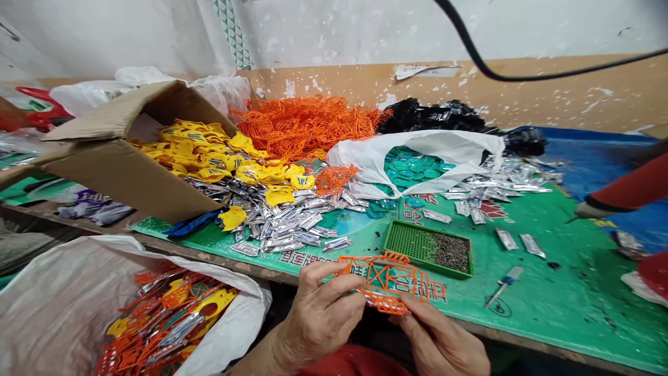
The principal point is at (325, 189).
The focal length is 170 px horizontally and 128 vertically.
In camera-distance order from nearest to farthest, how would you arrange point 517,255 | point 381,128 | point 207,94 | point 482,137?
point 517,255, point 482,137, point 207,94, point 381,128

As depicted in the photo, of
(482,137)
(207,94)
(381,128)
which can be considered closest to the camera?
(482,137)

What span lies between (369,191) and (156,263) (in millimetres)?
622

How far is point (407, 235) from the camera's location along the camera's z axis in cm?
33.1

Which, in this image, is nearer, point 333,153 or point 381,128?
point 333,153

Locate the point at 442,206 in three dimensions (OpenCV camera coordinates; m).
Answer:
(0.287, 0.054, 0.407)

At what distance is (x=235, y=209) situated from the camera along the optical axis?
38.5cm

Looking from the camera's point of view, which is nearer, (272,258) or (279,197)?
(272,258)

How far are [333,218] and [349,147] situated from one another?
0.297 metres

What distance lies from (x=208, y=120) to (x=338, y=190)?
0.455 m

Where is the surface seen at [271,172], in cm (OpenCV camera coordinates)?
(-16.0, -6.9, 48.2)

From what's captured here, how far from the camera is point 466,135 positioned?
0.425m

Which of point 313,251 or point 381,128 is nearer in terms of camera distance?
point 313,251

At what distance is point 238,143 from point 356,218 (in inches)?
17.68

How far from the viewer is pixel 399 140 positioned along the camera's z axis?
0.433 meters

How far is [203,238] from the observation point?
1.187 ft

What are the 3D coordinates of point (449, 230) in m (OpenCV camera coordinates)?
(0.261, 0.112, 0.350)

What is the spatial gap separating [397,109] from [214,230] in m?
0.785

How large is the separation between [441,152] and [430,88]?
0.408 m

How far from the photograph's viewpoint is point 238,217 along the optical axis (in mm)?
374

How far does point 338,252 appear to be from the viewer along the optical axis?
32.0 cm

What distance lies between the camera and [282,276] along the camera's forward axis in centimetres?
28.1

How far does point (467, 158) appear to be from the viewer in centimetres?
45.2
